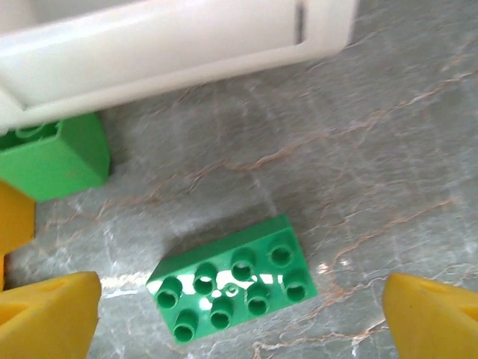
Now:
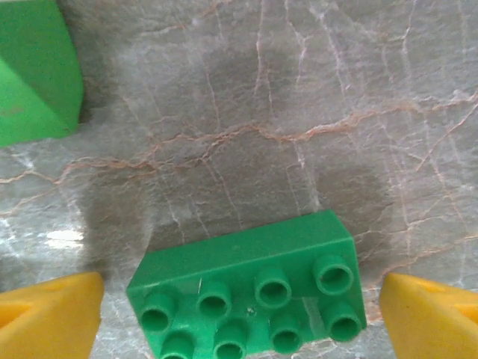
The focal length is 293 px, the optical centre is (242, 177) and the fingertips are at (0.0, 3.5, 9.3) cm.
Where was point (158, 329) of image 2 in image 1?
[169, 306]
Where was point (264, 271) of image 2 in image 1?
[234, 258]
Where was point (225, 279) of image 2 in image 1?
[209, 267]
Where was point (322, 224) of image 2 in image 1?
[273, 222]
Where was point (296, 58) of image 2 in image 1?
[240, 116]
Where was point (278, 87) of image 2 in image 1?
[233, 136]
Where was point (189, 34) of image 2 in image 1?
[171, 112]
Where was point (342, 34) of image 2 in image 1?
[267, 97]
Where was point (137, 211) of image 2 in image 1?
[151, 231]
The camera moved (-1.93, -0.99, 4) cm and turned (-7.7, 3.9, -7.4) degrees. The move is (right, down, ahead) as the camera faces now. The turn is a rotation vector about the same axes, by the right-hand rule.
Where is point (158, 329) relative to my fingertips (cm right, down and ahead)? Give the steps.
Same point in image 1: (169, 306)
Lens distortion: small
With the camera's turn undone = (169, 306) rotated by (7.7, -3.9, 7.4) degrees = (138, 252)
Disparity in y = 252 - 329 = -77 px
Pixels from centre = 252 - 177 = 75 px
Depth = (focal length * move down - pixels from centre * move ahead) / disparity = (293 * (-0.99) - 75 * 4) / (-77) = (-290.07 - 300) / (-77) = -590.07 / (-77) = 7.7 cm
Right of the camera = (x - centre x) * depth / focal length = (158 - 242) * 7.7 / 293 = -2.2 cm
Down from the camera = (y - centre y) * depth / focal length = (329 - 177) * 7.7 / 293 = 4.0 cm
Offset = (right, down, depth) - fingertips = (-2.2, 4.0, 7.7) - (0.0, 3.5, 9.3) = (-2.2, 0.5, -1.6) cm
Would closing now pinch that exact spot? maybe
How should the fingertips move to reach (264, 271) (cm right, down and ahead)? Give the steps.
Same point in image 1: (234, 258)
Lens distortion: small
With the camera's turn undone = (234, 258) rotated by (7.7, -3.9, 7.4) degrees = (207, 214)
Disparity in x = 207 - 264 = -57 px
Pixels from centre = 207 - 242 = -35 px
Depth = (focal length * move right - pixels from centre * move ahead) / disparity = (293 * (-1.93) - (-35) * 4) / (-57) = (-565.49 - (-140)) / (-57) = -425.49 / (-57) = 7.5 cm
Right of the camera = (x - centre x) * depth / focal length = (264 - 242) * 7.5 / 293 = 0.6 cm
Down from the camera = (y - centre y) * depth / focal length = (271 - 177) * 7.5 / 293 = 2.4 cm
Offset = (right, down, depth) - fingertips = (0.6, 2.4, 7.5) - (0.0, 3.5, 9.3) = (0.6, -1.1, -1.8) cm
Would closing now pinch that exact spot? no
